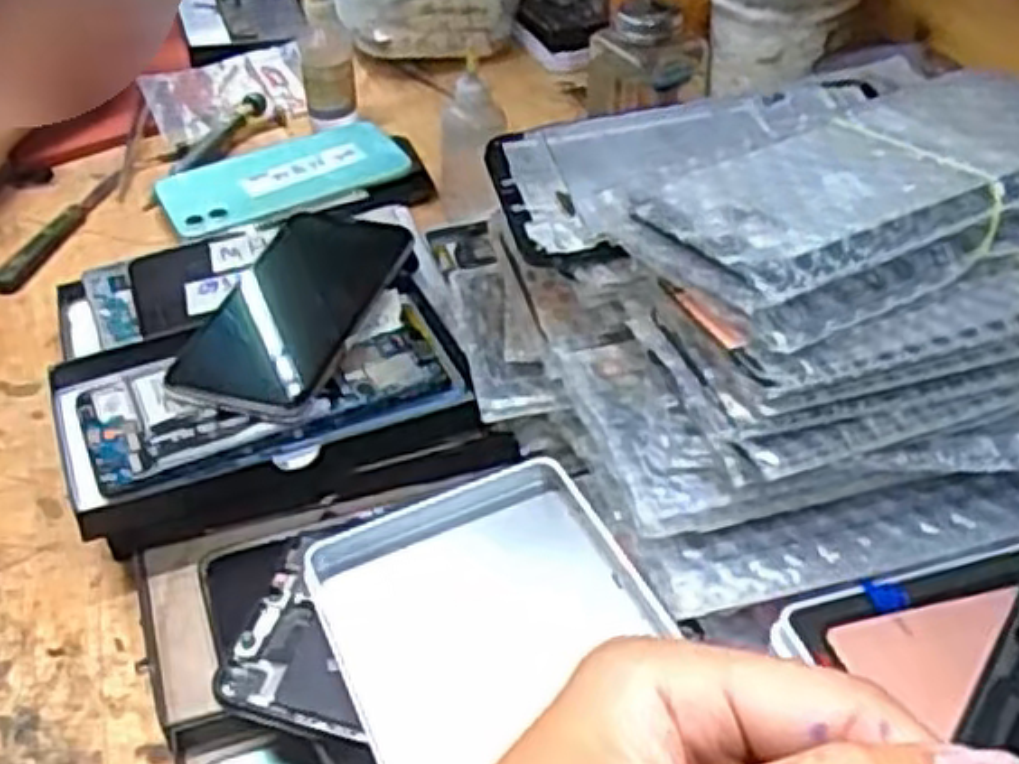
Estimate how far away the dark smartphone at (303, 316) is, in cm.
55.2
